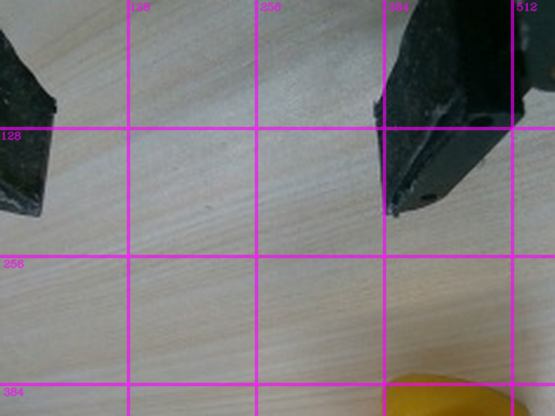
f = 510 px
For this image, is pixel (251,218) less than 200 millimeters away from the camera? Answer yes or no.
yes
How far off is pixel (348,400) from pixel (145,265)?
around 90 millimeters
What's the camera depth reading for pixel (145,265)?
around 174 millimeters
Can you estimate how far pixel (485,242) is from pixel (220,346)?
around 100 millimeters
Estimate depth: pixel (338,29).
around 119 millimeters
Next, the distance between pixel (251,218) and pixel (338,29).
around 60 millimeters
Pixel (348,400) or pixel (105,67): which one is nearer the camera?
pixel (105,67)
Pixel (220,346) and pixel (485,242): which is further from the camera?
pixel (220,346)
